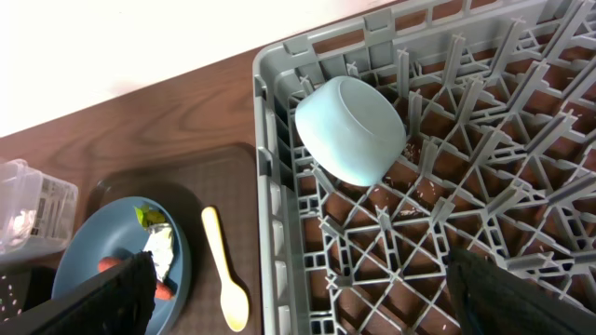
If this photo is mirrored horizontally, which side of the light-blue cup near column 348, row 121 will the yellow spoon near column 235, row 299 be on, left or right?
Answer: Right.
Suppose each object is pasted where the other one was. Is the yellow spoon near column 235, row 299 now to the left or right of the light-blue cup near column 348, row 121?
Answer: Right.
